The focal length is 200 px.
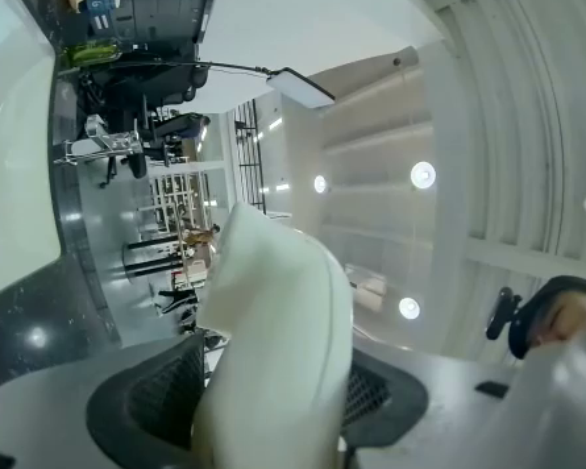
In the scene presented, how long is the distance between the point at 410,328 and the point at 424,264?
1.863 meters

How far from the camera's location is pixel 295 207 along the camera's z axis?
714.9 cm

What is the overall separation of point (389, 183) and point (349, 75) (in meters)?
3.469

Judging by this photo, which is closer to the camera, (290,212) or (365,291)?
(365,291)

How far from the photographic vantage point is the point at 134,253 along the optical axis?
237.2 centimetres

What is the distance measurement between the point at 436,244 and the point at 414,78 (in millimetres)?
5077

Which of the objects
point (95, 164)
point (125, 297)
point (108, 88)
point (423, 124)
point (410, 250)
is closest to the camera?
point (108, 88)

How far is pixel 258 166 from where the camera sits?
6.398m

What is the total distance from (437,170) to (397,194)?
14.042 feet

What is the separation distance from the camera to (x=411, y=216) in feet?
16.144

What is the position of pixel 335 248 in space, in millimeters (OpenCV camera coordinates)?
(1544, 503, 7289)

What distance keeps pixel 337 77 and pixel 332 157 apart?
104.61 inches

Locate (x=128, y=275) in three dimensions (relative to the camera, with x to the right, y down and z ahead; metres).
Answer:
(-2.058, 0.539, 1.962)

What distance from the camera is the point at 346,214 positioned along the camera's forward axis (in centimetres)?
671.9

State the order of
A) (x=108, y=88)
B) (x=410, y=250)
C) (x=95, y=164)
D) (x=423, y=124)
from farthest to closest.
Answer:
(x=410, y=250) > (x=423, y=124) > (x=95, y=164) > (x=108, y=88)

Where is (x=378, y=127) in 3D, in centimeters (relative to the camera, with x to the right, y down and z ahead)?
(251.6, -302.9, 520.5)

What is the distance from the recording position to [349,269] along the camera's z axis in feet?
19.959

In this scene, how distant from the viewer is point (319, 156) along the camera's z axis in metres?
6.990

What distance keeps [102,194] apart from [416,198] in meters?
6.043

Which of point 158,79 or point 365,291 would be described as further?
point 365,291

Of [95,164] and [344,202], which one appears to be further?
[344,202]

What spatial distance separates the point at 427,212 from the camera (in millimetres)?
4562

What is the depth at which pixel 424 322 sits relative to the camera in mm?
1537
